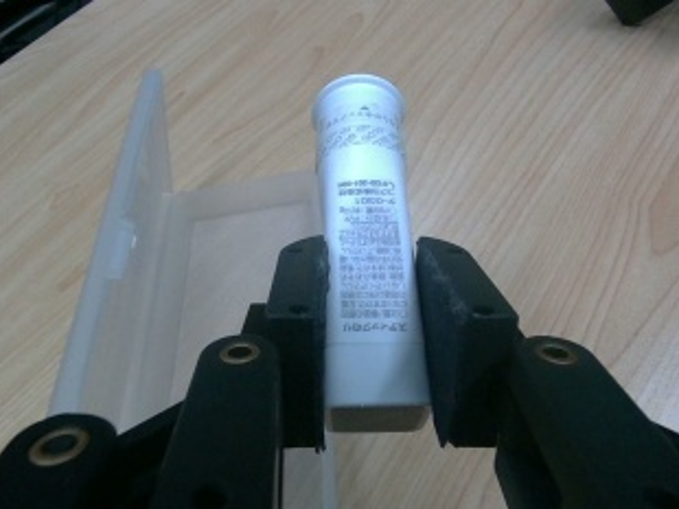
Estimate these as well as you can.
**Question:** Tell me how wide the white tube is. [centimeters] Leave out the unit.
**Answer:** 1.7

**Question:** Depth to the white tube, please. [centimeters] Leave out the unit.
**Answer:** 9.0

